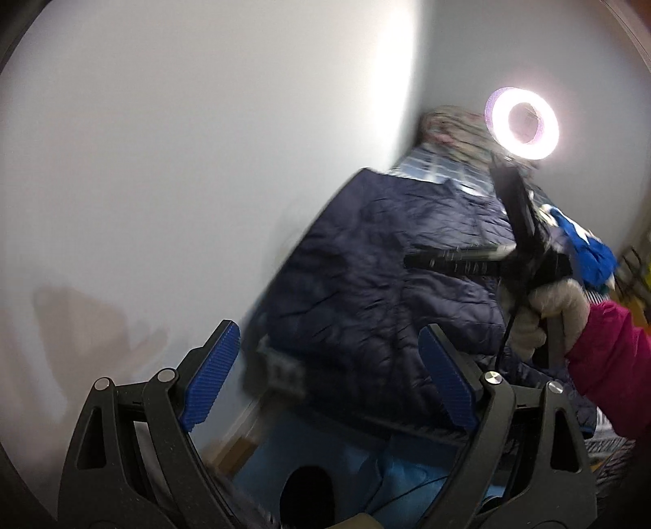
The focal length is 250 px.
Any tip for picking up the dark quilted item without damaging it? Pinch a thick fold of the fabric gently and lift slowly so it doesn't snag or tear.
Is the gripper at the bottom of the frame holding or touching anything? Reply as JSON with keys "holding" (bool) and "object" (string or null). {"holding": false, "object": null}
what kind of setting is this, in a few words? Indoor room corner with piled fabrics
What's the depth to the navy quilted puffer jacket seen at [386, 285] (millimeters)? 389
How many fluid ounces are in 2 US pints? There are 32 US fluid ounces in 2 US pints.
